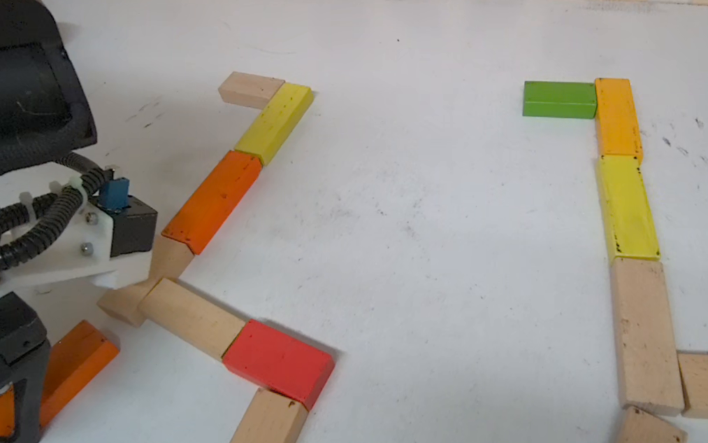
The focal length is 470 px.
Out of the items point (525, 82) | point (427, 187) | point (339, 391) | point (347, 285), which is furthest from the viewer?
point (525, 82)

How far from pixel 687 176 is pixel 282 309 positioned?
32.3 cm

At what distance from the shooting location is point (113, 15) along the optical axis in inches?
26.33

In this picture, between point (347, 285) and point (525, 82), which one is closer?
point (347, 285)

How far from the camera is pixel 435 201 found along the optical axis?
0.369m

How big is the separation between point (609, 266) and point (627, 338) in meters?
0.057

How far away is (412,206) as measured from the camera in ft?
1.216

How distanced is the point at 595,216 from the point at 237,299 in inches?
10.58

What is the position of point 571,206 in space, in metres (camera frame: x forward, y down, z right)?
(0.344, -0.010, 0.168)

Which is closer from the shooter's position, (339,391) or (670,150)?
(339,391)

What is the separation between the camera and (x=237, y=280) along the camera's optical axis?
355mm

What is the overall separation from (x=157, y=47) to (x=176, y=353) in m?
0.403

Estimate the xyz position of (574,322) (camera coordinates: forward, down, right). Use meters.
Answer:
(0.285, 0.060, 0.142)

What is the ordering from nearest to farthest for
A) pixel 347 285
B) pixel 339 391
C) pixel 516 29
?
pixel 339 391
pixel 347 285
pixel 516 29

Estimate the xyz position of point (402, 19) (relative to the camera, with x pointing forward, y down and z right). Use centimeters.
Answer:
(56.0, -22.2, 6.1)

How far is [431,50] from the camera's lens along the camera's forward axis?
0.511 m

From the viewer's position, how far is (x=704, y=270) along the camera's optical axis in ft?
0.958

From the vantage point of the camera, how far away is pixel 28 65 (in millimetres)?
203

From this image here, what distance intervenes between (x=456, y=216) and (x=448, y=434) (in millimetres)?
155

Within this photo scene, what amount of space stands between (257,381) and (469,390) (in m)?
0.127

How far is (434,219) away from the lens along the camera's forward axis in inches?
14.09

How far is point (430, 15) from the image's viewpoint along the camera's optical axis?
55.8 cm

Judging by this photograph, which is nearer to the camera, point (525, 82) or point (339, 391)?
point (339, 391)
